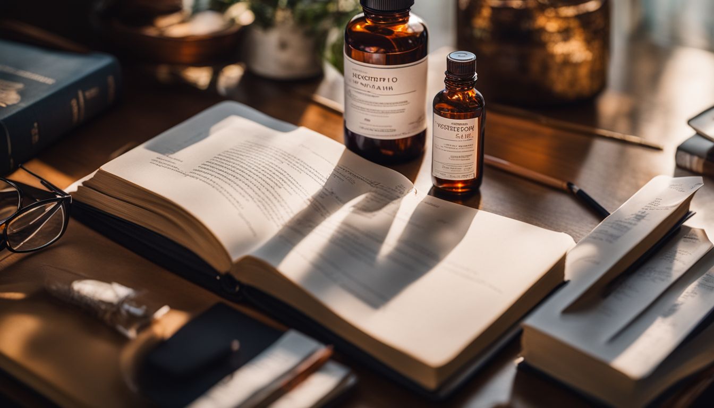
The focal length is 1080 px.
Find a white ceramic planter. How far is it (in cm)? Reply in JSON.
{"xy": [282, 52], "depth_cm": 86.6}
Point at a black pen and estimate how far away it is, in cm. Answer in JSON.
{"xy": [547, 181], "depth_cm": 71.3}
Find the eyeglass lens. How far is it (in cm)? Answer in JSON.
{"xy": [36, 227], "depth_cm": 65.6}
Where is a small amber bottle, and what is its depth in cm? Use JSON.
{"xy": [458, 128], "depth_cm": 66.1}
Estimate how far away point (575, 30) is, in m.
0.774
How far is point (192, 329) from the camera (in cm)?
57.0
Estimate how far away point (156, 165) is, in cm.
66.7
